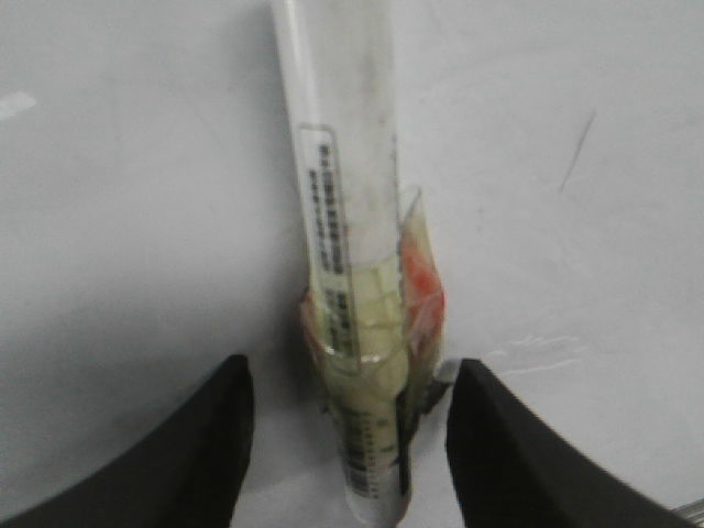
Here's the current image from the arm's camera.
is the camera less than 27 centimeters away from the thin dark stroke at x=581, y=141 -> yes
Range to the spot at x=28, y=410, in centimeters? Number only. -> 11.3
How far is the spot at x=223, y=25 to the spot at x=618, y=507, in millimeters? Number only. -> 89
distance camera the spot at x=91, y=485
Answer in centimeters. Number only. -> 6.8
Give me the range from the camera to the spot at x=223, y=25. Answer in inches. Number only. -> 3.5
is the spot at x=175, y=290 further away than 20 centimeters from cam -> no
